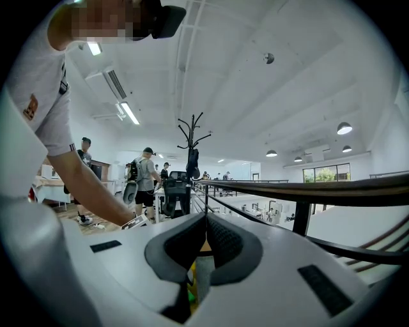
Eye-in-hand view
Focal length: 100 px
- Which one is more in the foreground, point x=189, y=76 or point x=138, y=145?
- Point x=189, y=76.
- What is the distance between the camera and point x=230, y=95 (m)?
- 3.01 metres.
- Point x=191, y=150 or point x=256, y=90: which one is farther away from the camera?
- Point x=256, y=90.
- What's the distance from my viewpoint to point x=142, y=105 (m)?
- 3.06 metres.
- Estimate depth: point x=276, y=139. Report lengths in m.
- 5.86 metres.
